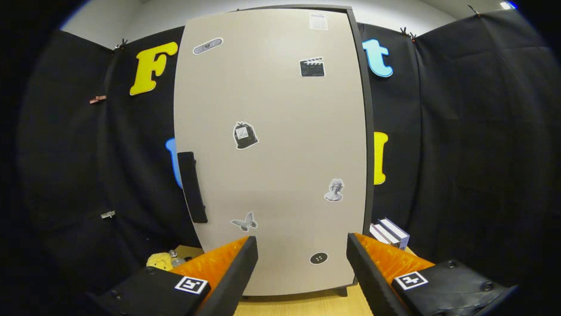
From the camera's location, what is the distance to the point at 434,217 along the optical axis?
758mm

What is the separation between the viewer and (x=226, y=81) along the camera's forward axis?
27.7cm

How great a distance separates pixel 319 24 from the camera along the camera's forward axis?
27.6 cm

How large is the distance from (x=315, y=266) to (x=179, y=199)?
70.2 cm

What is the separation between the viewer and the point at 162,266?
47.4cm

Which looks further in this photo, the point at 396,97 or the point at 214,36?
the point at 396,97

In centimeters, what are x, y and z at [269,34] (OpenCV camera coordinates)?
(-2.5, -24.4, 27.1)

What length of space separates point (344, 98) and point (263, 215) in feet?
0.859

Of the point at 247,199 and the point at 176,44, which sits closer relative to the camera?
the point at 247,199

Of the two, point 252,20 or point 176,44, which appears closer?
point 252,20

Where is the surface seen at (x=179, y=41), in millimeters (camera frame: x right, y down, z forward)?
(-548, -684, 731)

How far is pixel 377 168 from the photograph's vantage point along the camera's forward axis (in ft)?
2.783

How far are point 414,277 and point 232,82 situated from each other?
0.328 meters

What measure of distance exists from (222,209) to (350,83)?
0.325 m

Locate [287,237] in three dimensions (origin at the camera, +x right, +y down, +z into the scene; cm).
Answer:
(1.0, 16.4, 32.1)

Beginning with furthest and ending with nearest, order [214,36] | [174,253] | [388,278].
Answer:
[174,253] → [214,36] → [388,278]

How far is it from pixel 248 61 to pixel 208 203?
0.272 metres

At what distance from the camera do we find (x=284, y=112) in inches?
11.47

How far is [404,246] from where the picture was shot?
433mm

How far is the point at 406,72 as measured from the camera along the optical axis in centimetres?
78.5

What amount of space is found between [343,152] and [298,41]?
23.5 centimetres

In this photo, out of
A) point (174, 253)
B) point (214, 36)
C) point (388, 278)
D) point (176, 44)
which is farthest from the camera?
point (176, 44)

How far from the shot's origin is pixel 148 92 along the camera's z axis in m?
0.747
